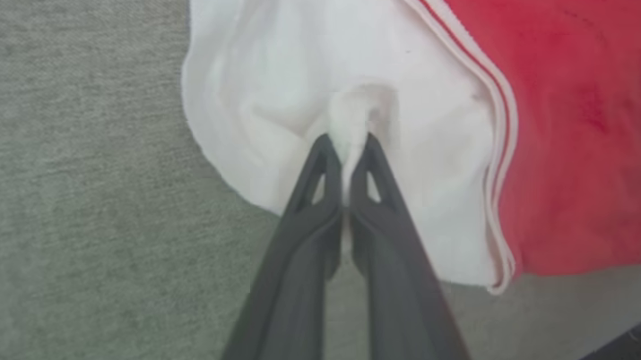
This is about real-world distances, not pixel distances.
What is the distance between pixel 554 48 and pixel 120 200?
15.3cm

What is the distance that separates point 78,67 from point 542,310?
181 mm

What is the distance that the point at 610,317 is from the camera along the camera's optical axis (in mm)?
183

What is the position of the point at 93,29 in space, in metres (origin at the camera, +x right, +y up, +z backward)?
(-0.063, 0.042, -0.123)

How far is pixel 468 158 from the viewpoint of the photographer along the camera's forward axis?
13.2cm

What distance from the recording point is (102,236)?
0.125 metres

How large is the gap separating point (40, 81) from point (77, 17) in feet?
0.066

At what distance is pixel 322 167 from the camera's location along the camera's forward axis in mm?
94

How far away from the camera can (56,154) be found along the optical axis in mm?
121

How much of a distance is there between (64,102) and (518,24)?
0.148 metres

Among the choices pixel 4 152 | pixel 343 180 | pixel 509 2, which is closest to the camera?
pixel 343 180

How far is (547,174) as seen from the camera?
0.151m

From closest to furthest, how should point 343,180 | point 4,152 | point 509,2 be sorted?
point 343,180, point 4,152, point 509,2

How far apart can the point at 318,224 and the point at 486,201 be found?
0.256 ft

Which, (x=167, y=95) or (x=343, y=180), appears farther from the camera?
(x=167, y=95)

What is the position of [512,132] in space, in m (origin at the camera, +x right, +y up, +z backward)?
(0.062, 0.015, -0.137)

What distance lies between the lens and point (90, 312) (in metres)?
0.125

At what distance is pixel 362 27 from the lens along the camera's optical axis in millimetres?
136

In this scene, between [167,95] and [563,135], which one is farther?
[563,135]

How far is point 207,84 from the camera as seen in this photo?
121 millimetres

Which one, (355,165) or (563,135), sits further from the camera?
(563,135)

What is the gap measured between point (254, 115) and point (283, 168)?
1.7cm

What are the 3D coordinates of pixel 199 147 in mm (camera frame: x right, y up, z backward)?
(-35, 10, -130)
